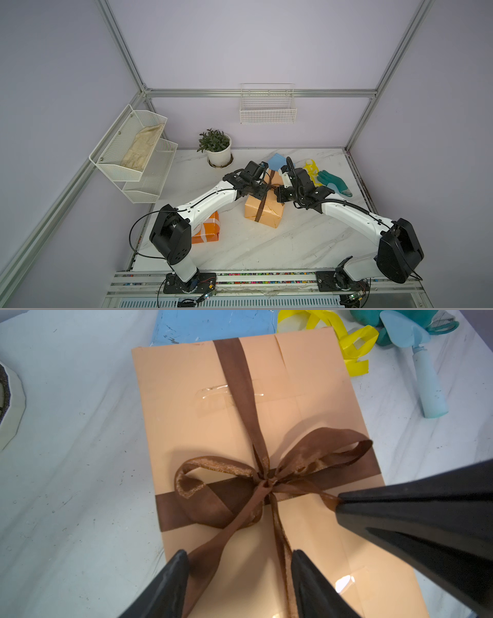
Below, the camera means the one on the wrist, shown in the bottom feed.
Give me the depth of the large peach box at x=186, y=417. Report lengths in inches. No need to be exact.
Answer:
5 inches from the camera.
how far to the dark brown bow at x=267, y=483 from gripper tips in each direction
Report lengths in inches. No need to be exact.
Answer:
It's 1 inch right, 1 inch up and 1 inch forward.
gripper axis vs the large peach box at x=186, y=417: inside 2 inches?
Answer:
nope
